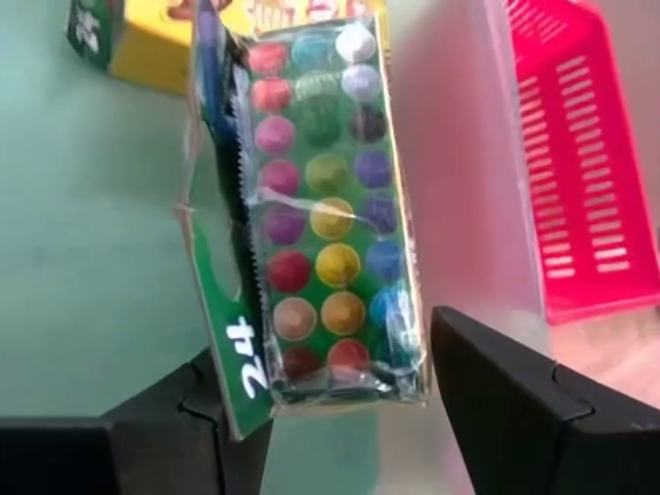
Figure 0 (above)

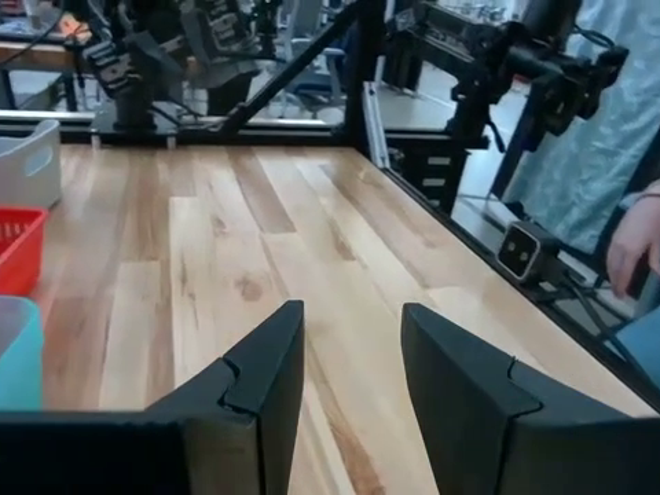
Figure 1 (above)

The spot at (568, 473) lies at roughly 1.9 in from the camera.
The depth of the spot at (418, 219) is 19.6 in.
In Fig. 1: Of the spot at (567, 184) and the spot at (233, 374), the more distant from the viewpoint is the spot at (567, 184).
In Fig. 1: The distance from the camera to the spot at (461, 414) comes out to 2.9 in.
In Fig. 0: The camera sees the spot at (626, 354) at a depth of 12.0 in.
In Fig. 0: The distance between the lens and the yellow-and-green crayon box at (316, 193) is 3.0 in.
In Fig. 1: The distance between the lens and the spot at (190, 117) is 26.8 in.
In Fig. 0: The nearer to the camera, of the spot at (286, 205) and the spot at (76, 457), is the spot at (76, 457).
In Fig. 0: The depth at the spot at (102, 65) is 5.3 in.
